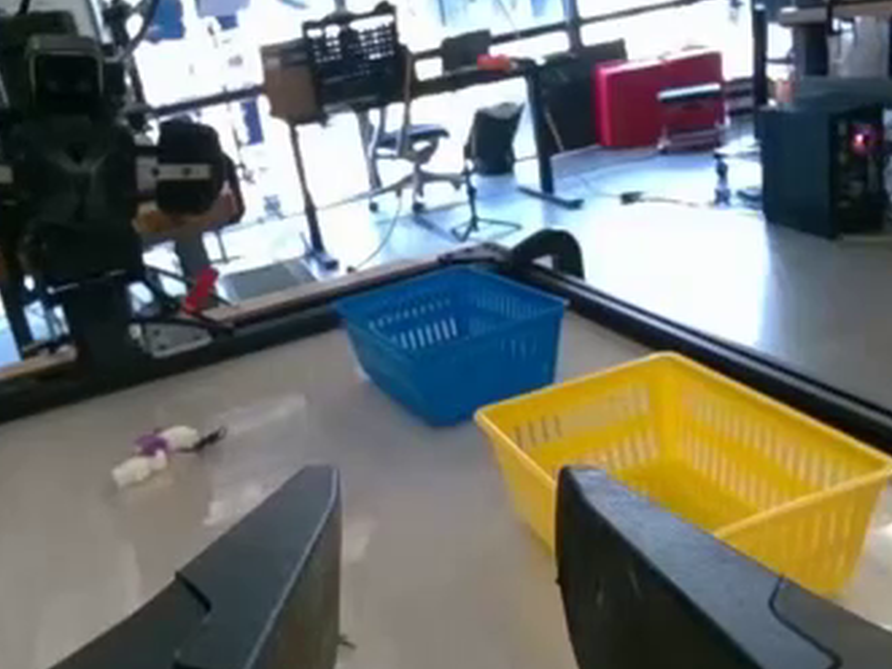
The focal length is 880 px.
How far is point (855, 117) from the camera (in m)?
3.225
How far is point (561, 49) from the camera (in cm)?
368.3
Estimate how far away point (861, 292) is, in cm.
274.8
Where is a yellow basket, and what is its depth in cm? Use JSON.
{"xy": [742, 465], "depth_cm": 39.8}
